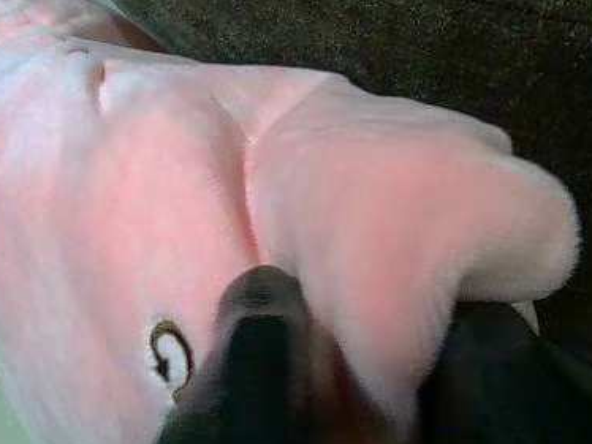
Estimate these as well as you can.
### Camera-to-point at (116, 323) range? A rough figure will do.
Somewhere near 5 inches.

### Verify: the point at (114, 269) has smaller depth from the camera than the point at (276, 256). (Y/N)
N.

### If you measured straight from the point at (542, 222) to the point at (116, 323) with a ruler, what would you get? A rough figure will do.
The distance is about 3 inches.

### Estimate the distance from the camera to the point at (542, 222). A rough figure will do.
It's roughly 3 inches from the lens.

### I'd like the distance from the camera to the point at (94, 324). A rough figure will do.
5 inches.

### Tell me the distance from the viewpoint to the point at (92, 7). A rough figure will do.
Its depth is about 9 inches.

### Estimate how far from the lens the point at (64, 278) is. A rough figure will do.
Roughly 6 inches from the viewpoint.

